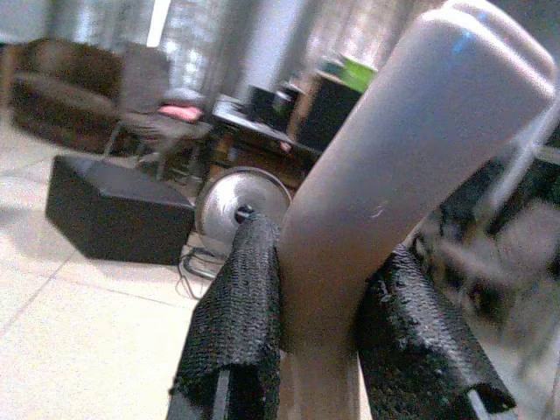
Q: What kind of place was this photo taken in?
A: It is an indoor room with a pale tiled floor.
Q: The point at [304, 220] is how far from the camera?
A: about 6.9 centimeters
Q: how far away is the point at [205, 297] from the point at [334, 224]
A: about 2.8 centimeters
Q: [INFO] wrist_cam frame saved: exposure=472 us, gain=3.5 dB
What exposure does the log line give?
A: 472 us
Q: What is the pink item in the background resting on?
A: on a chair
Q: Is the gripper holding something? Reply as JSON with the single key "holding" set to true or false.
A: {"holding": true}
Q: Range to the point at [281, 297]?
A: about 7.5 centimeters
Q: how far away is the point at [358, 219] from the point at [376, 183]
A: about 0.7 centimeters
